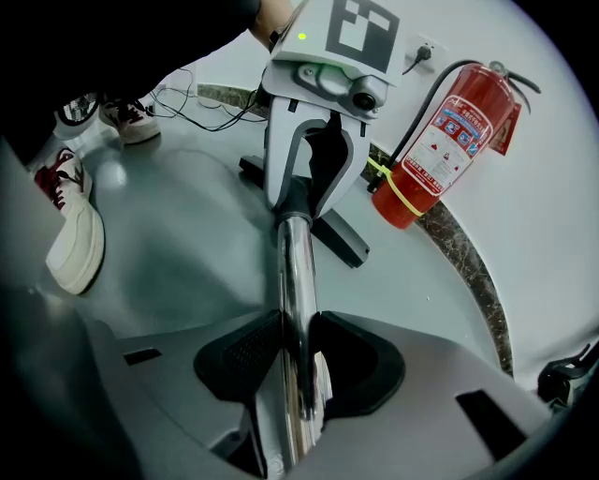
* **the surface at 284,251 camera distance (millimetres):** 116
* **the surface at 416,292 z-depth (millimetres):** 223
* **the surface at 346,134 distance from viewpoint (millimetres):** 114
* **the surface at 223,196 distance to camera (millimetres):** 199
